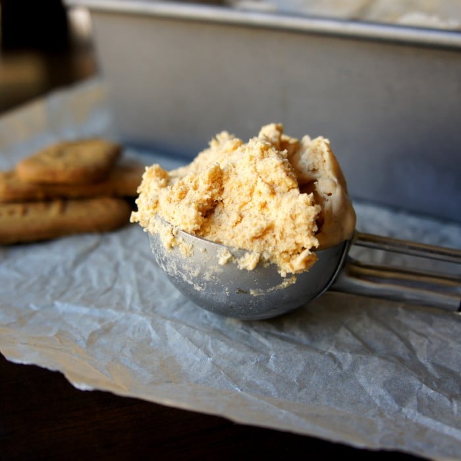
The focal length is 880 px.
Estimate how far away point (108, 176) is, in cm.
36.3
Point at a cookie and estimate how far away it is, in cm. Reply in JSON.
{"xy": [70, 162], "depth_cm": 35.3}
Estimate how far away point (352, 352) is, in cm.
27.8
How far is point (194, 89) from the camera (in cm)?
38.5
